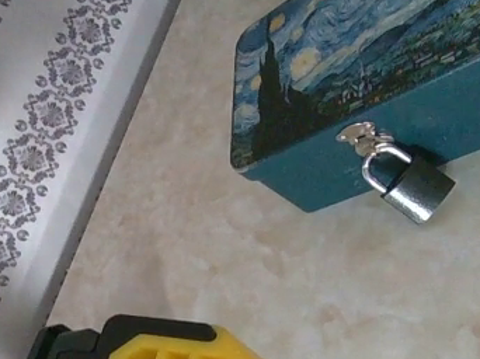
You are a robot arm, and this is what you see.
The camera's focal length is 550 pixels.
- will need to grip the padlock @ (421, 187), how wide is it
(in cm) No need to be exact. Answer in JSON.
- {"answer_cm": 3}
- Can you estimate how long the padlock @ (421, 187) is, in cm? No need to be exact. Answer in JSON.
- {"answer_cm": 5}
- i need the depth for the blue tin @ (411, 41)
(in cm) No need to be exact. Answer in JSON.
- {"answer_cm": 29}
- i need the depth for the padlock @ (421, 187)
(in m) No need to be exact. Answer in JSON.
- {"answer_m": 0.32}
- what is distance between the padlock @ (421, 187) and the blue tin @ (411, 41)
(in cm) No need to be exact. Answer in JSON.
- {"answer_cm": 8}
